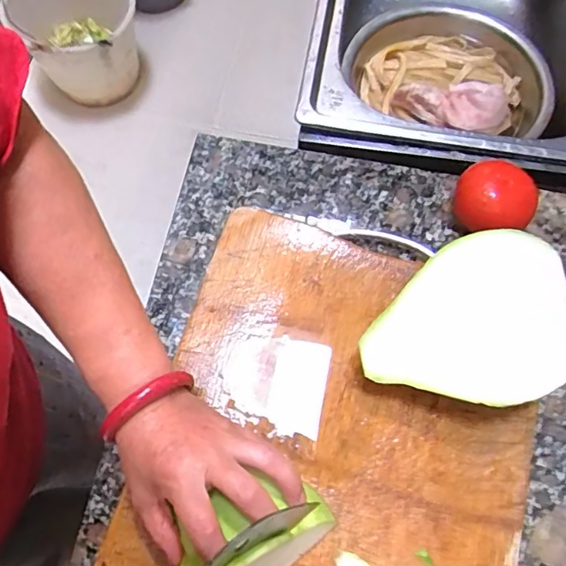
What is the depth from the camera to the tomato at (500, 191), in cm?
47.5
